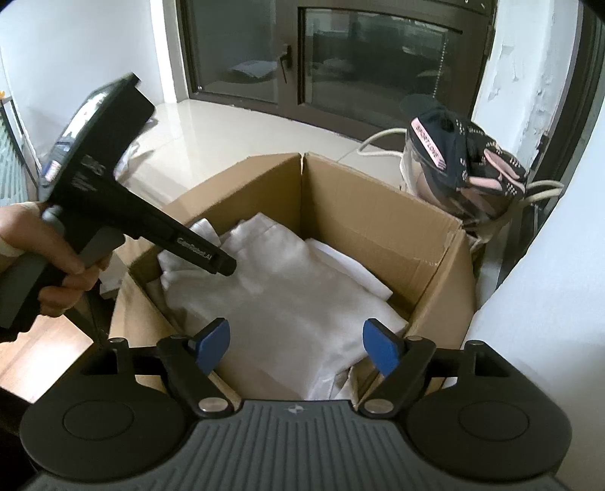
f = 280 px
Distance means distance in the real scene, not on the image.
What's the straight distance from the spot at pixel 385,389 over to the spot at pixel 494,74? 78.5 cm
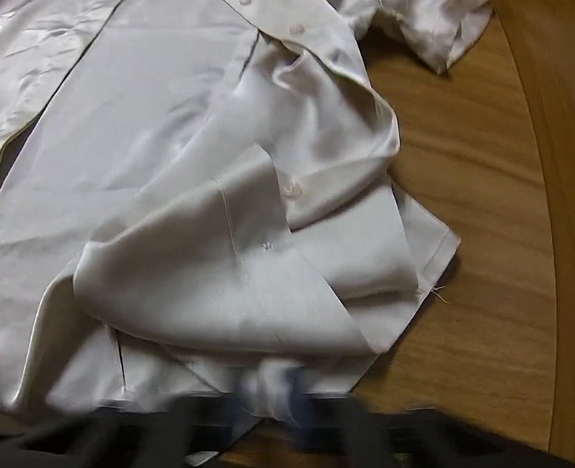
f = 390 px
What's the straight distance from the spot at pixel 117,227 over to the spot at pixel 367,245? 12.4 cm
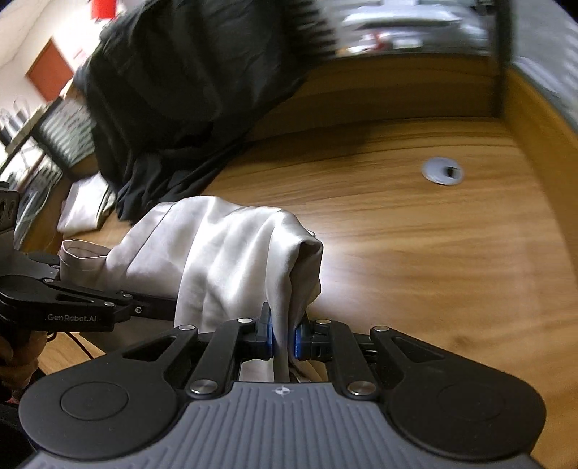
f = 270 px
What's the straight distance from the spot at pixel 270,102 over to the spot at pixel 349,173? 16.9 cm
